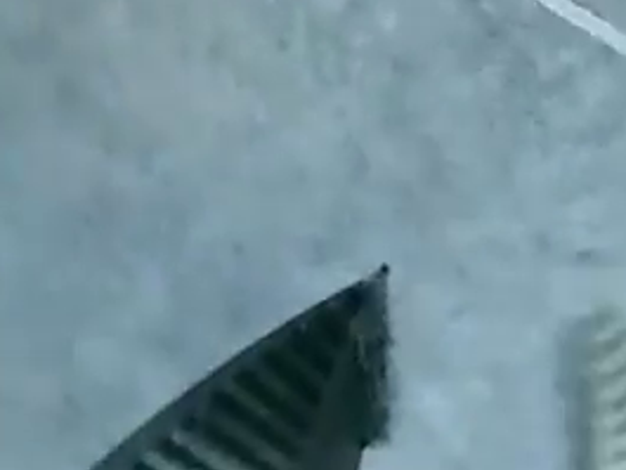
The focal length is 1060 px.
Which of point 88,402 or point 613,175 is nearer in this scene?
point 613,175

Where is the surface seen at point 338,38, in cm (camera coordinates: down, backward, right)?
(-3.9, -20.9, 0.5)

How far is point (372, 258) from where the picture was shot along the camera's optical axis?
0.725ft

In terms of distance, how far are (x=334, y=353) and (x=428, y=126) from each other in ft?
0.315

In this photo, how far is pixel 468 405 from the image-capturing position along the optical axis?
22.2cm

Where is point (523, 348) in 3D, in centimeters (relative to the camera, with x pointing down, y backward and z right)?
(2.3, -21.2, 4.2)

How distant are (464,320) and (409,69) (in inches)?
2.06

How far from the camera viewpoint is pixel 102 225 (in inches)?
9.79

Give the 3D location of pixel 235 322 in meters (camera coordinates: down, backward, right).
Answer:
(0.019, -0.241, -0.017)

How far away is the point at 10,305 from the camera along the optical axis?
0.268 meters

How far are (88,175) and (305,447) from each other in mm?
153

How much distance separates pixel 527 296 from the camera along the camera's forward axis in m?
0.208

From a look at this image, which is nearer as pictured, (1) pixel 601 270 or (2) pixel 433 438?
(1) pixel 601 270

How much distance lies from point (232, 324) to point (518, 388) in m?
0.066

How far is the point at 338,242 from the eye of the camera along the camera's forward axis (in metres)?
0.223

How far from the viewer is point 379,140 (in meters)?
0.212

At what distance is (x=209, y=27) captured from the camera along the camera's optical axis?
0.723 feet

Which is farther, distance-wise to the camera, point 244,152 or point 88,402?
point 88,402

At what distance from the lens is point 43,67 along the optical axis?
0.793 feet

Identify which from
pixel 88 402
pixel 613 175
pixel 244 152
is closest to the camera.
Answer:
pixel 613 175

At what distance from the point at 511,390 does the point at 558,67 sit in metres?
0.068

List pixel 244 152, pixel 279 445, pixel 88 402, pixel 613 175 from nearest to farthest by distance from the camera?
pixel 279 445 < pixel 613 175 < pixel 244 152 < pixel 88 402

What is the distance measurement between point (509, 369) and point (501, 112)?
53mm
